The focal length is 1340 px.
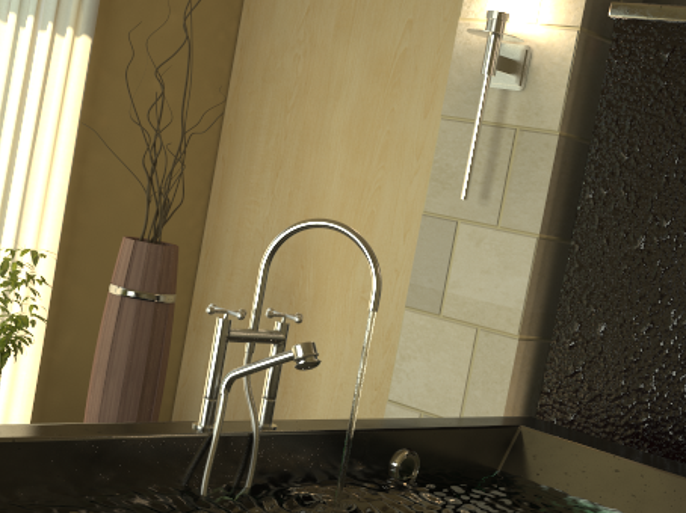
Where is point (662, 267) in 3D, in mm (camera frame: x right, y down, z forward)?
(890, 31, 3697)

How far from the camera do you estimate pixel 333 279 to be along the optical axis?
196 inches

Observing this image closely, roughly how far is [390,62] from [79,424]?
2.63m

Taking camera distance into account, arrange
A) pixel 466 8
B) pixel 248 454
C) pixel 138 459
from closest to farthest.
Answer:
pixel 138 459
pixel 248 454
pixel 466 8

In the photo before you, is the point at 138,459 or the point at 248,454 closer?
the point at 138,459

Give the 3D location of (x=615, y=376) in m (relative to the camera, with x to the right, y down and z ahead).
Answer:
(0.78, 0.34, 3.77)

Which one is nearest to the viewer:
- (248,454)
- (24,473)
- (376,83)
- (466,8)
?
(24,473)

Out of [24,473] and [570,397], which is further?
[570,397]

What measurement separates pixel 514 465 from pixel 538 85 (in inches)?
48.5

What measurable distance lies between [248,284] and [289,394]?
489 millimetres

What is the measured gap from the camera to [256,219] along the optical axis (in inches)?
208

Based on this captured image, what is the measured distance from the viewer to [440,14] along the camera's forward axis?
4.72 m

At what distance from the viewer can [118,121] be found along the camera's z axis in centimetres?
510

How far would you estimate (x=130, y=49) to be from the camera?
5.08 m

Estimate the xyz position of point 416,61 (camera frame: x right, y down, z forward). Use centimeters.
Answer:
(26, -69, 478)

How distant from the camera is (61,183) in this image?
4.92 m

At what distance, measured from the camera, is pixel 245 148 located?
5.35 m

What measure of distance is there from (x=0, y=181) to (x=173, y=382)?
1189mm

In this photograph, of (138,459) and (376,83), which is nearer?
(138,459)

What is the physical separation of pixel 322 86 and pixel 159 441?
2722 millimetres

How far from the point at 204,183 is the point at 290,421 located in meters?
2.64

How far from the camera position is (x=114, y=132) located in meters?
5.09

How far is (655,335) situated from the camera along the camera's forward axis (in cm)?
369
